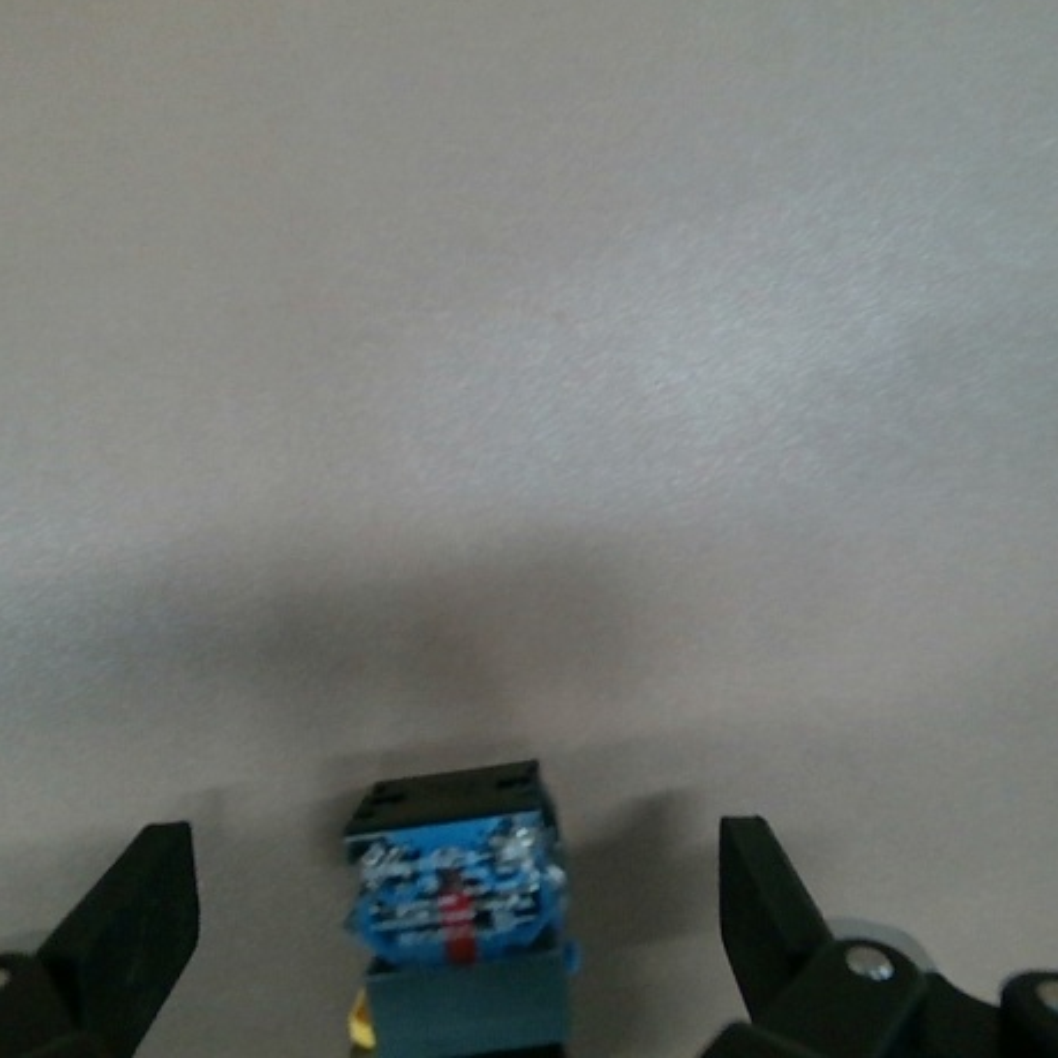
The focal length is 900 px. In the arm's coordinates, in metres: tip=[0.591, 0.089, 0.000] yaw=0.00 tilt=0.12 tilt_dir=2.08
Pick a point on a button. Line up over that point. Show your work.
Button: pixel (457, 904)
Where the gripper would land: (458, 833)
Error right in the image: about 0.002 m
Error up in the image: about -0.002 m
Image right, in the arm's axes = (cos(yaw), sin(yaw)) = (cos(0.00), sin(0.00)) = (1.000, 0.000)
Image up, in the arm's axes = (-sin(yaw), cos(yaw)) = (0.000, 1.000)
Move = error right * image right + error up * image up = 0.002 * (1.000, 0.000) + (-0.002) * (0.000, 1.000) = (0.002, -0.002) m
Target = tip + move = (0.591, 0.089) + (0.002, -0.002) = (0.593, 0.087) m
Length of the move = sqrt(0.002^2 + (-0.002)^2) = 0.003 m
Already lined up (within 0.02 m)? 0.003 < 0.02, so yes
